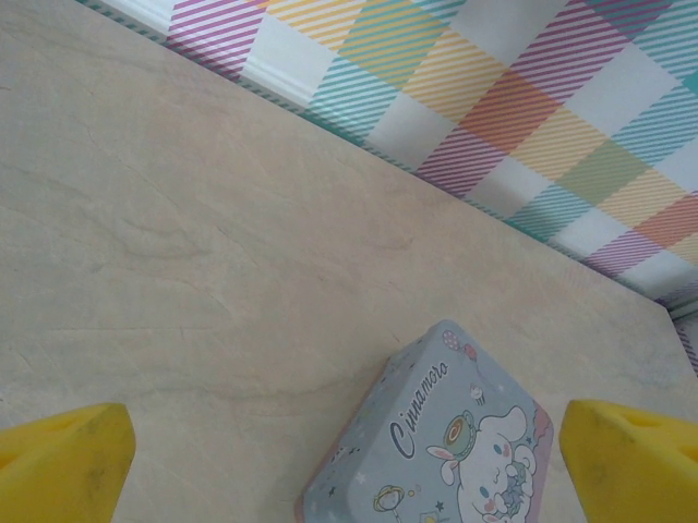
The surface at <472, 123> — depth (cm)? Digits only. 54.0
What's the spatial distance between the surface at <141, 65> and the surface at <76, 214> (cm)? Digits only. 20.1
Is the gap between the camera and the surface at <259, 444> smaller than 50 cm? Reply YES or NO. YES.
